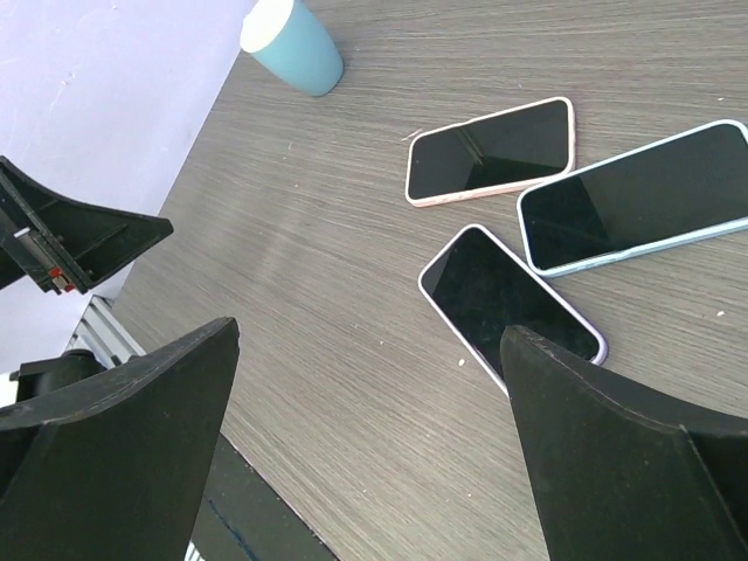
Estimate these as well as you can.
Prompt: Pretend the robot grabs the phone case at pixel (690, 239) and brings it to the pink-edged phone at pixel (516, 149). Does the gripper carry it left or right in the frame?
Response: left

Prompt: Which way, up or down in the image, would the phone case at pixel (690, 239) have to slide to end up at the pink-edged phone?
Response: up

